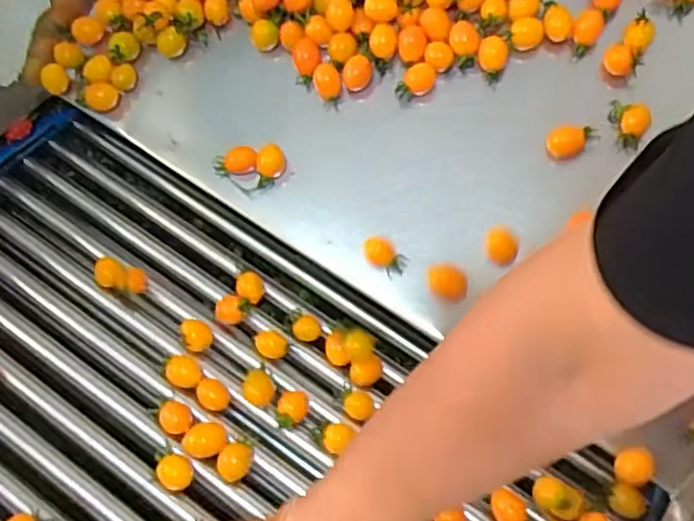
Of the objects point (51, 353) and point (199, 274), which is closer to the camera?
point (51, 353)

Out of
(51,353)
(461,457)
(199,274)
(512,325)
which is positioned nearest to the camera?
(512,325)

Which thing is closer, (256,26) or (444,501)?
(444,501)

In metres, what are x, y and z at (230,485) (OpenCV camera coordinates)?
(-0.088, 0.170, 0.523)

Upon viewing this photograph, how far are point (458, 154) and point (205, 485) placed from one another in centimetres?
33.6

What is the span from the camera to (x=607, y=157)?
22.27 inches

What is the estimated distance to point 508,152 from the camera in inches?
23.08

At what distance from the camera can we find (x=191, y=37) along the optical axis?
2.029 ft

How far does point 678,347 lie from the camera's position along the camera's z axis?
0.727 feet

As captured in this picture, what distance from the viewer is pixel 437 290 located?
0.558m

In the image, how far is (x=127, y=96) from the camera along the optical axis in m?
0.635

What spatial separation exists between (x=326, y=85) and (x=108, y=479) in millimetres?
363

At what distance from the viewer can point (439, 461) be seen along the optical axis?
30.1 centimetres

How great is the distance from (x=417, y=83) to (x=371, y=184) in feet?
0.305

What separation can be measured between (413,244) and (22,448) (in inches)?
13.54

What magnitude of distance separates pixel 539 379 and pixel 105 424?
0.394 m

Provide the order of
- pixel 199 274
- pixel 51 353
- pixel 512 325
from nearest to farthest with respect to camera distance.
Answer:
1. pixel 512 325
2. pixel 51 353
3. pixel 199 274

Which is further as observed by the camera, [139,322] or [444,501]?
[139,322]

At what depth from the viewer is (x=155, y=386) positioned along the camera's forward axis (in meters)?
0.564

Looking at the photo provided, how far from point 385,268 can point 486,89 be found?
0.178 meters

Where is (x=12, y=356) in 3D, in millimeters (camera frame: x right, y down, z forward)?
(-269, 77, 558)

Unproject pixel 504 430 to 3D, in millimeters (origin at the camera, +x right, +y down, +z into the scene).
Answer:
(66, 71, 290)

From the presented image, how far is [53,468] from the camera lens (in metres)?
0.519
